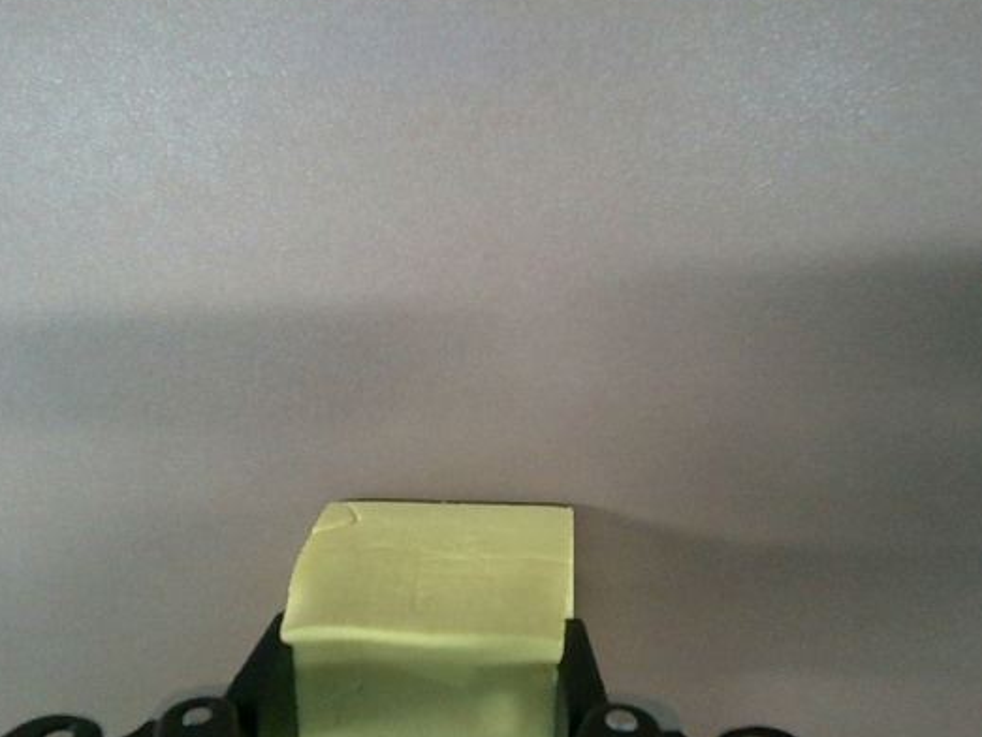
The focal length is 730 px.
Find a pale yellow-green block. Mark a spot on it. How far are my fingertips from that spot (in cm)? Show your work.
Where the fingertips would meet: pixel (428, 676), depth: about 16.4 cm
Pale yellow-green block: pixel (427, 610), depth: about 14.7 cm
Ahead = object depth - fingertip depth = 14.7 - 16.4 = -1.7 cm
Right of the fingertips: about 0.1 cm
Down from the fingertips: about -2.0 cm
Straight-line distance = sqrt(ahead^2 + right^2 + down^2) = sqrt((-1.7)^2 + 0.1^2 + (-2.0)^2) = 2.6 cm
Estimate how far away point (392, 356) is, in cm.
18.4
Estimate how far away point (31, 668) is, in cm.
22.2
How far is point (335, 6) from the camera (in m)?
0.164
